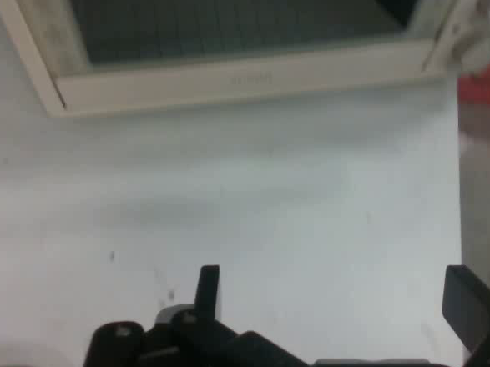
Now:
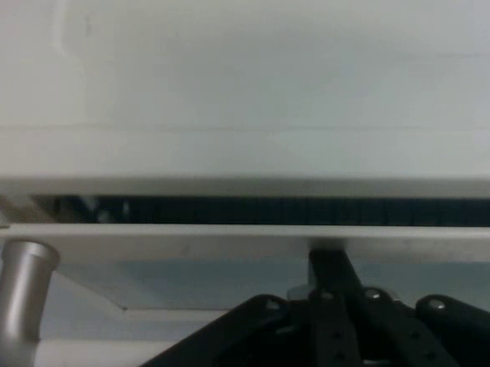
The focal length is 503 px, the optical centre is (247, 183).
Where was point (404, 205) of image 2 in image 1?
out of view
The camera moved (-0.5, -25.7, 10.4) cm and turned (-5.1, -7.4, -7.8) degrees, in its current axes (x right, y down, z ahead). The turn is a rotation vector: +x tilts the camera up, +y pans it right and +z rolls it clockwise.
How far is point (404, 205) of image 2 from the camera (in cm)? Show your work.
In image 1: out of view, so can't triangulate
Depth ≈ 21.2 cm
